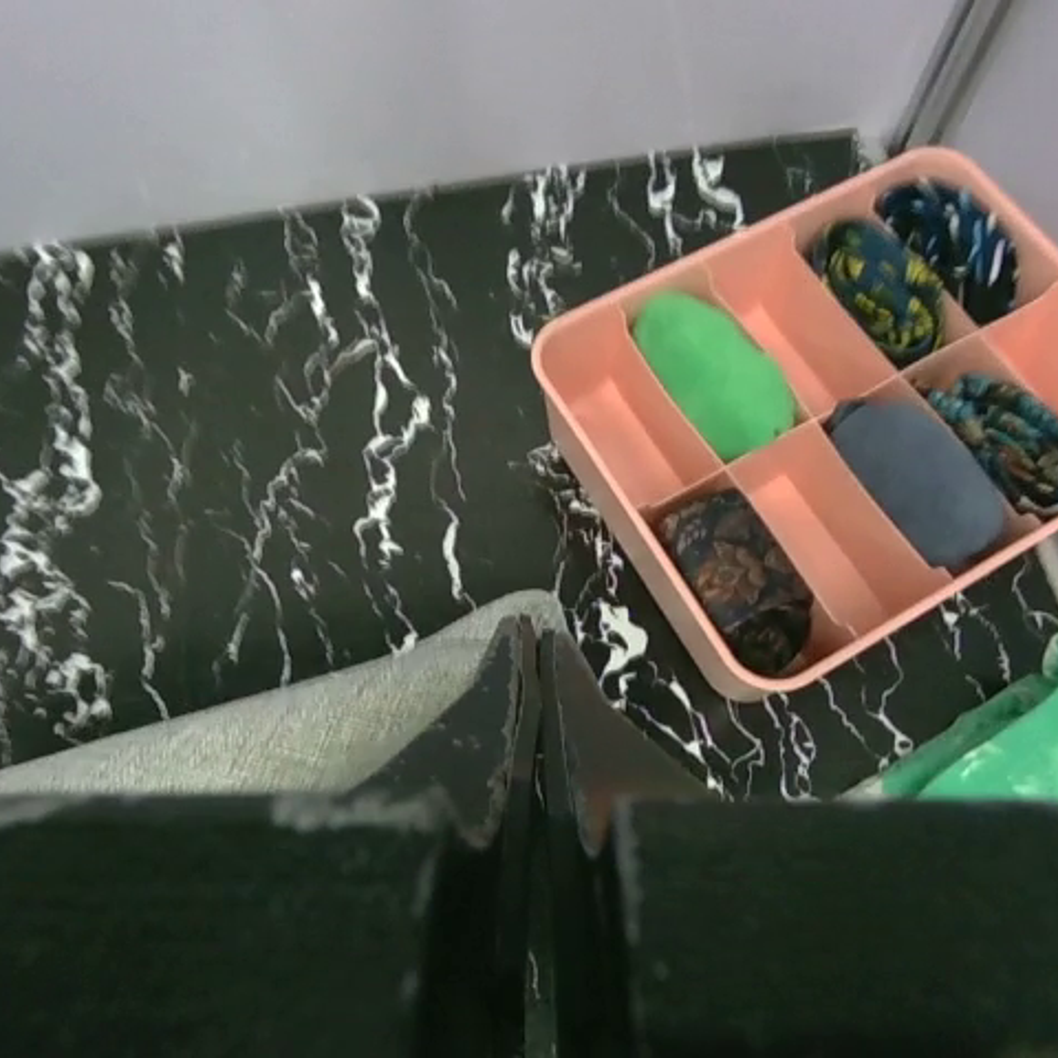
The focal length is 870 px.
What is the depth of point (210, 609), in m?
0.508
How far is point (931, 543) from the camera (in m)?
0.442
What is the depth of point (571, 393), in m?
0.530
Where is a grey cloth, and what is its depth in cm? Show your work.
Pixel: (904, 457)
Opposite edges: (864, 404), (983, 552)
Size in the image = √((983 - 864)² + (552 - 404)²) = 190 px
Actual size ≈ 9.8 cm
Depth = focal length × actual size / size in the image = 870 × 9.8 / 190 = 44.9 cm
